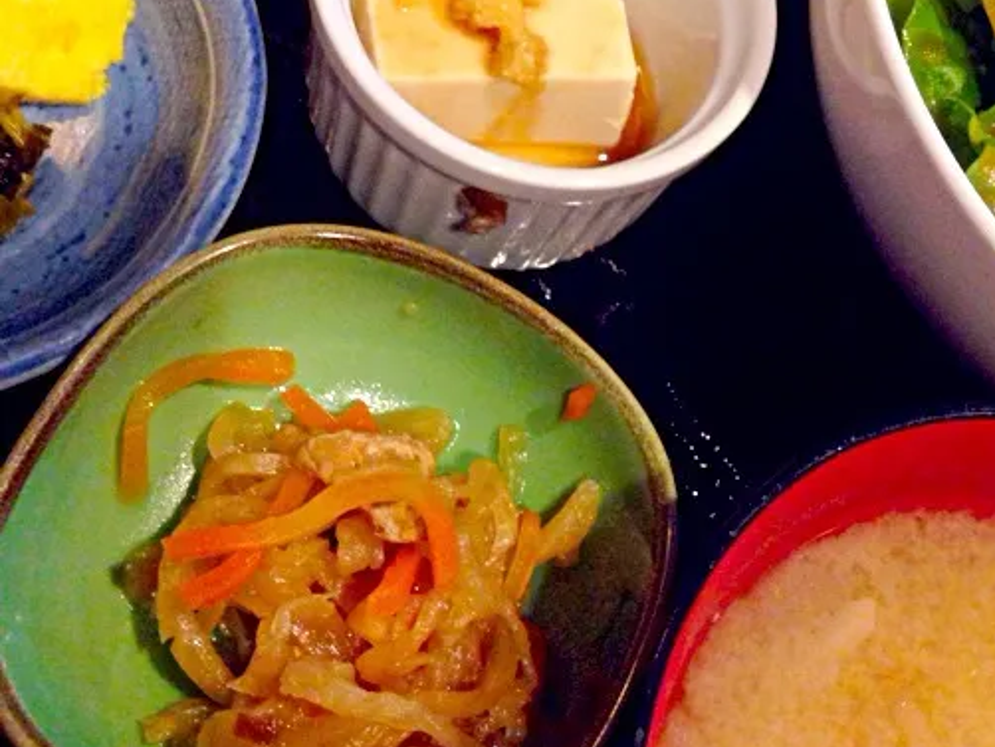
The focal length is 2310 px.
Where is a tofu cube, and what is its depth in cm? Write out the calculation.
Position in the image: (466, 54)
Endpoints: (357, 12), (635, 82)
Apparent span = √((635 - 357)² + (82 - 12)²) = 287 px
True span ≈ 4.6 cm
Depth = focal length × true span / apparent span = 2310 × 4.6 / 287 = 37.0 cm
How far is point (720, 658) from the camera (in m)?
0.319
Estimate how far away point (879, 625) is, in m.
0.328
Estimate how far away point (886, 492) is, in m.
0.331
